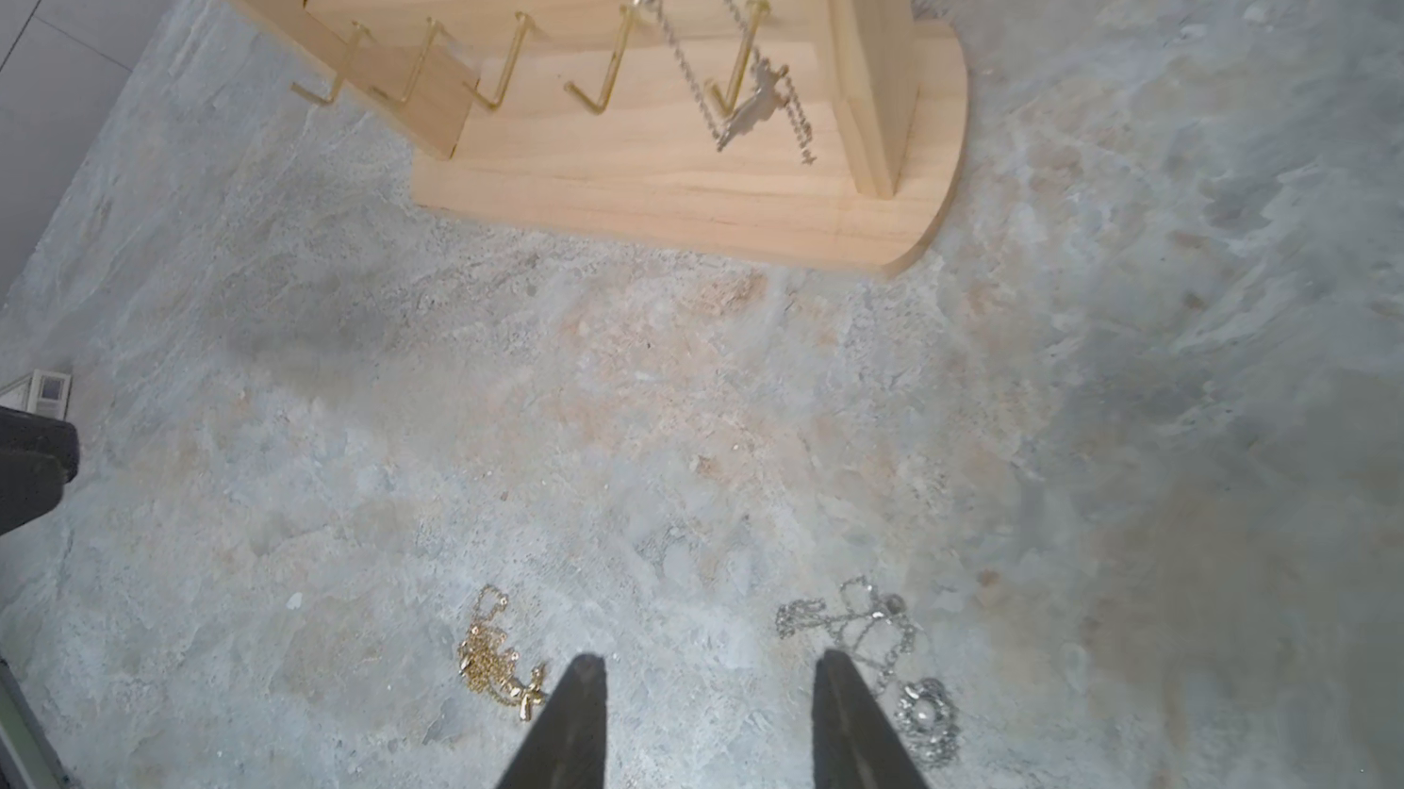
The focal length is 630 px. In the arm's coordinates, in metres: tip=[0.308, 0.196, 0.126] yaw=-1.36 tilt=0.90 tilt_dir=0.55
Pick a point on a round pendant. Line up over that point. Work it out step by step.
Round pendant: at (927, 714)
Spot straight below the gripper: (855, 630)
Gap right in the picture ≈ 0.018 m
Gap up in the picture ≈ -0.020 m
Picture right, in the arm's axes = (cos(yaw), sin(yaw)) = (cos(-1.36), sin(-1.36)) = (0.209, -0.978)
Picture up, in the arm's axes = (-sin(yaw), cos(yaw)) = (0.978, 0.209)
Move = gap right * picture right + gap up * picture up = 0.018 * (0.209, -0.978) + (-0.020) * (0.978, 0.209) = (-0.016, -0.022) m
New position = tip + move = (0.308, 0.196) + (-0.016, -0.022) = (0.292, 0.174) m
Distance to move = sqrt((-0.016)^2 + (-0.022)^2) = 0.027 m
Lined up to begin with (within 0.02 m)? 0.027 >= 0.02, so no
